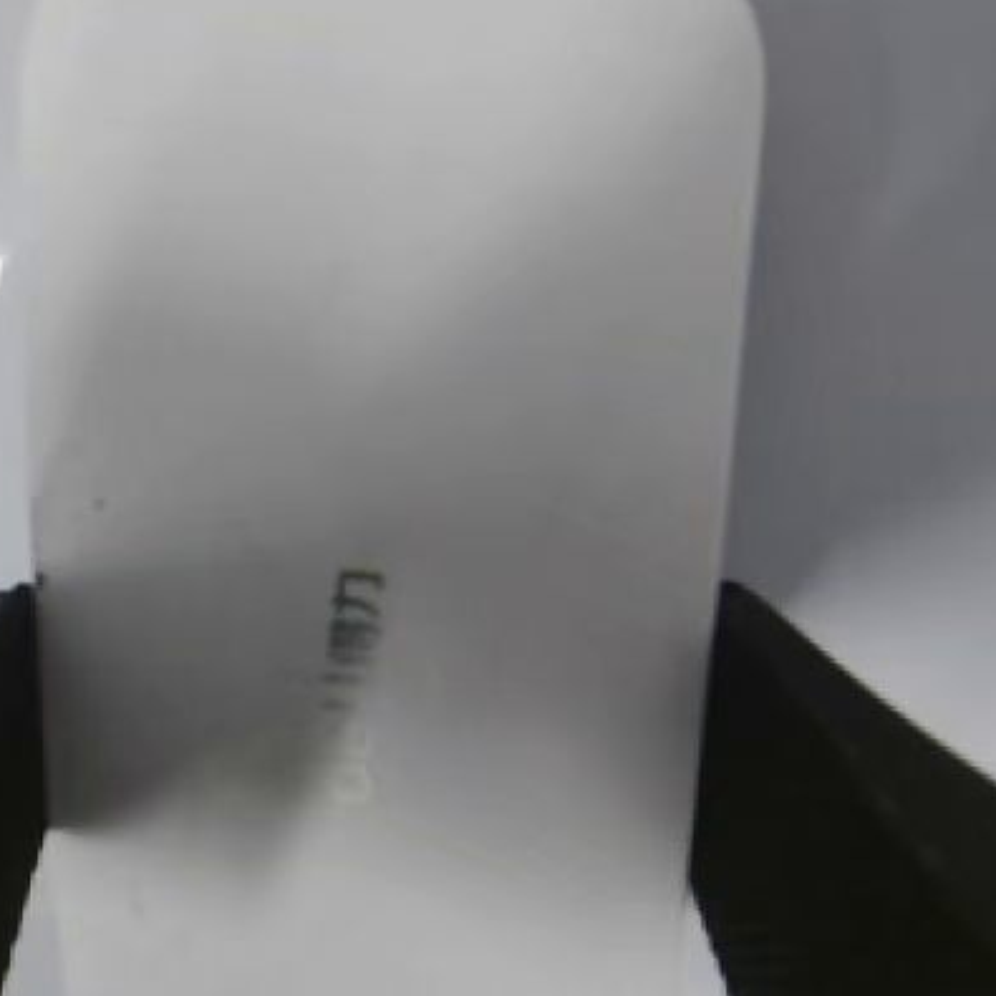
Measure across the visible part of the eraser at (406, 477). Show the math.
True size ≈ 6.0 cm
Endpoints: (34, 477), (727, 477)
Size in pixels = 727 − 34 = 693 px
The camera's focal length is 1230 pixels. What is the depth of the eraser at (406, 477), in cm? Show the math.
Depth = focal length × true size / size in pixels = 1230 × 6.0 / 693 = 10.6 cm
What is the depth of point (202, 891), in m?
0.117
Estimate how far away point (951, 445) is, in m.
0.136
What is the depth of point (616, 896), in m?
0.114
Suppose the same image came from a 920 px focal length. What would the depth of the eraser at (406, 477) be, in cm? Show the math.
Depth = focal length × true size / size in pixels = 920 × 6.0 / 693 = 8.0 cm
